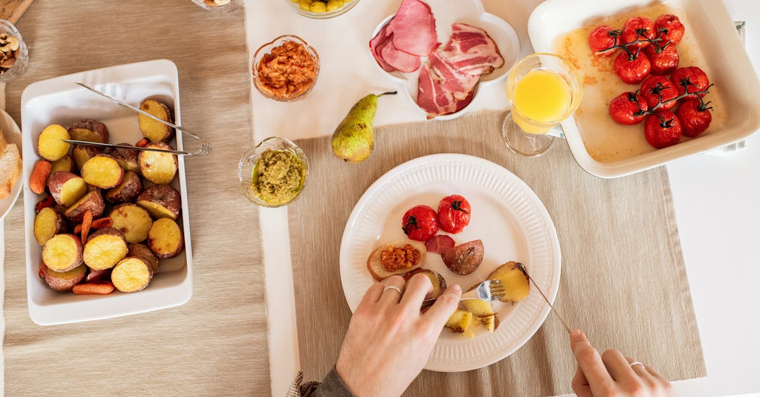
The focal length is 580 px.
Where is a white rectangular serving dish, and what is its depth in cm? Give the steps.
Location: (121, 130)
Edges: (101, 68), (103, 317)
Size in pixels = √((103 − 101)² + (317 − 68)²) = 249 px
Actual size ≈ 29.8 cm
Depth = focal length × actual size / size in pixels = 580 × 29.8 / 249 = 69.4 cm
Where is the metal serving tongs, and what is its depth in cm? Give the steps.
Location: (180, 128)
Edges: (75, 83), (210, 148)
Size in pixels = √((210 − 75)² + (148 − 83)²) = 150 px
Actual size ≈ 19.0 cm
Depth = focal length × actual size / size in pixels = 580 × 19.0 / 150 = 73.5 cm
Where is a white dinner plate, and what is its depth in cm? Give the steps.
Location: (487, 223)
Edges: (375, 181), (547, 312)
Size in pixels = √((547 − 375)² + (312 − 181)²) = 216 px
Actual size ≈ 26.4 cm
Depth = focal length × actual size / size in pixels = 580 × 26.4 / 216 = 70.9 cm
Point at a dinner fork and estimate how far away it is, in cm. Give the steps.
Location: (478, 293)
Edges: (422, 303), (503, 287)
Size in pixels = √((503 − 422)² + (303 − 287)²) = 83 px
Actual size ≈ 9.4 cm
Depth = focal length × actual size / size in pixels = 580 × 9.4 / 83 = 65.7 cm
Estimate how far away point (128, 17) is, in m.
0.78
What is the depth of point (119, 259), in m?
0.66
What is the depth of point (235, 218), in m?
0.74
